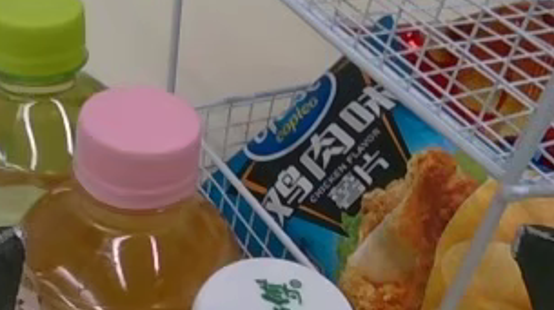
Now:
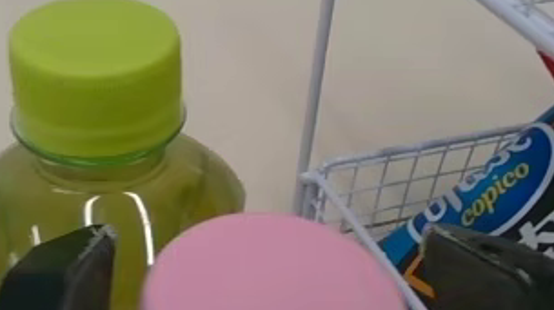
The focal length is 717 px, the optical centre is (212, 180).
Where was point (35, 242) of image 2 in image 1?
out of view
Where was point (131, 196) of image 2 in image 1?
[55, 102]
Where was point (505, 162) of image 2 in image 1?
[304, 98]
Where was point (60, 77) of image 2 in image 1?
[16, 28]
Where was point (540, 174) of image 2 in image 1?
[323, 104]
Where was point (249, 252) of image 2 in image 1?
[127, 105]
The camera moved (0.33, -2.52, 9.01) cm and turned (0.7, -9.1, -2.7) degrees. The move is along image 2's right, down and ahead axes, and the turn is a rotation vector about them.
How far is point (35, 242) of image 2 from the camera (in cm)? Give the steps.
Match in image 1: out of view, so can't triangulate
Depth by eye ≈ 13.2 cm
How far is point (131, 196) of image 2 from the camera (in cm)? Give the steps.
Match in image 1: (55, 102)
Lens distortion: small
With the camera's turn undone = (55, 102) rotated by (-0.7, 9.1, 2.7) degrees = (175, 108)
Shift in y = 108 - 196 = -88 px
Pixels from centre = 108 - 180 = -72 px
Depth = (focal length × move down - pixels from centre × move ahead) / shift = (717 × (-2.52) - (-72) × 9.01) / (-88) = (-1806.84 - (-648.72)) / (-88) = -1158.12 / (-88) = 13.2 cm
